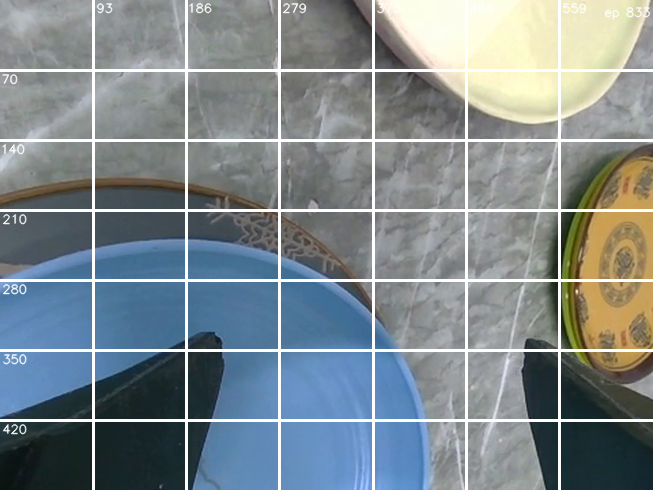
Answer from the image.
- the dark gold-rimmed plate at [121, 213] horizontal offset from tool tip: Left by 0.078 m
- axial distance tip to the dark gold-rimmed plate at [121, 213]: 0.038 m
